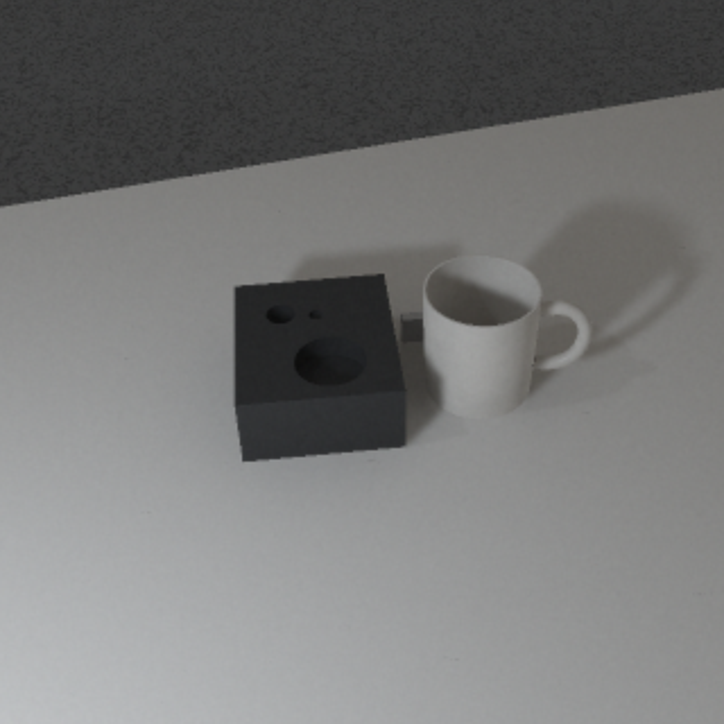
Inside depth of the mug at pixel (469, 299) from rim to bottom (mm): 81
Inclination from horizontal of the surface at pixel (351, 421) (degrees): 90
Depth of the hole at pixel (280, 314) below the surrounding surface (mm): 14
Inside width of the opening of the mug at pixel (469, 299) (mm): 76
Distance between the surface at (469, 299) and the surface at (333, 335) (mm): 106
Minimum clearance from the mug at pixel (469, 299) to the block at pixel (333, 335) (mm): 20
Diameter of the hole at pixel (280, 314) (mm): 21
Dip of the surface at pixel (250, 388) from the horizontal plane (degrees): 0
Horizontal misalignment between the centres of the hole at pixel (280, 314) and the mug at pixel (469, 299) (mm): 140
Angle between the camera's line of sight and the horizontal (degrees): 42
